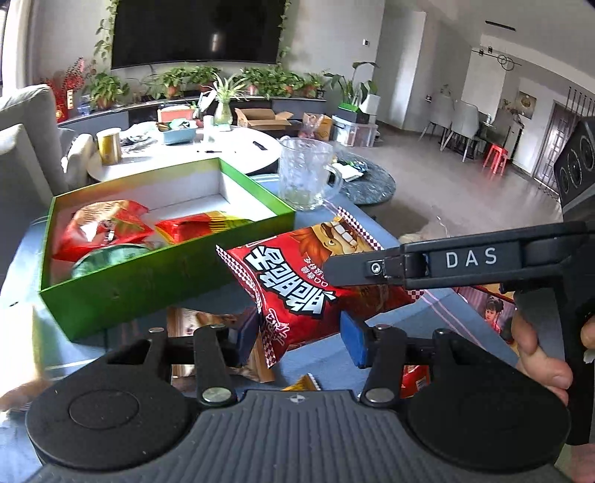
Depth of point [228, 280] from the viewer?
28.9 cm

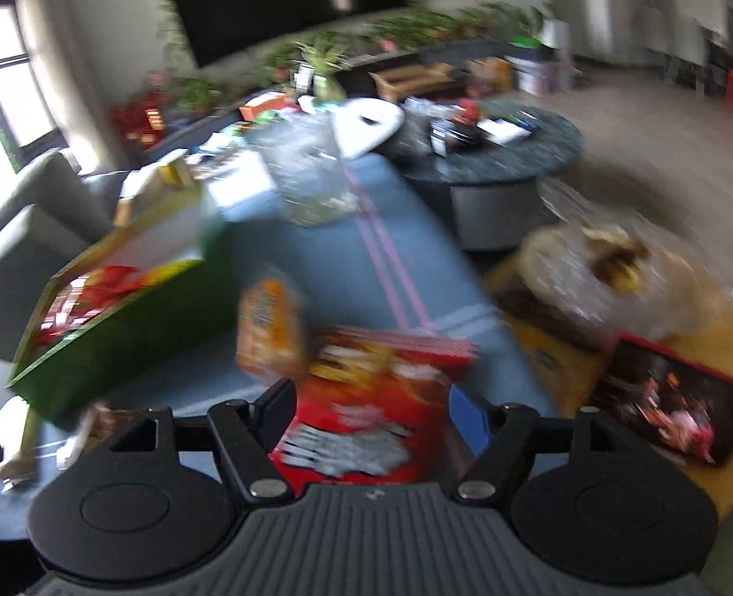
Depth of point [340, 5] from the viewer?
182.4 cm

